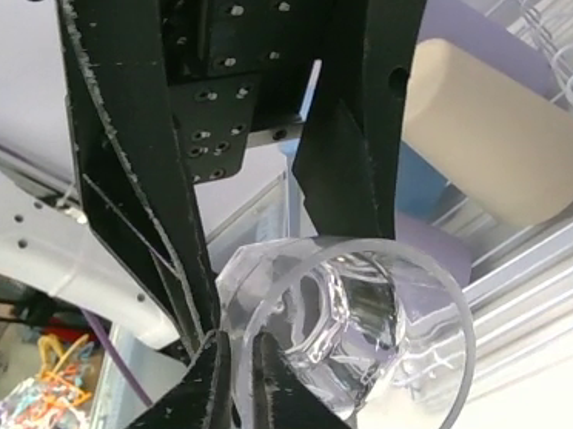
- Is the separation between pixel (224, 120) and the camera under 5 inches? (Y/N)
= N
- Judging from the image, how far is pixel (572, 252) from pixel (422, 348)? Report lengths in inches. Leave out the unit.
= 11.5
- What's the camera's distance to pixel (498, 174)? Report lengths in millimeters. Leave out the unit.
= 391
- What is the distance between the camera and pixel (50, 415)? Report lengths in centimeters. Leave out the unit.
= 213.4
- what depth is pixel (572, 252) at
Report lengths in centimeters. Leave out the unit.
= 41.4
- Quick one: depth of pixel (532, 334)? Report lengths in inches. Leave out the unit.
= 16.1
